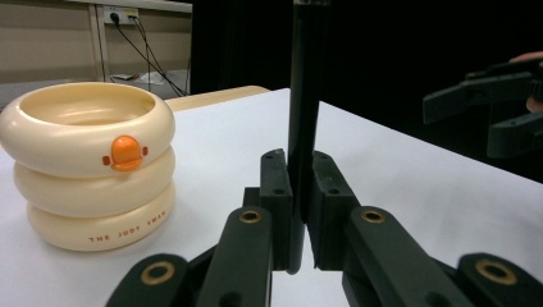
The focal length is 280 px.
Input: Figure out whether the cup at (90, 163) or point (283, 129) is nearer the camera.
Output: The closer one is the cup at (90, 163).
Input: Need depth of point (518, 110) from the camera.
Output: Maybe 24.2 centimeters.
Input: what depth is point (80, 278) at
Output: I'd say 18.1 centimeters.
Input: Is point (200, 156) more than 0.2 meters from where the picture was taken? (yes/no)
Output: Yes.
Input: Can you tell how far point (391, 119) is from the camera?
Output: I'd say 94.2 centimeters.
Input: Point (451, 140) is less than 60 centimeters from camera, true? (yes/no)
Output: No.
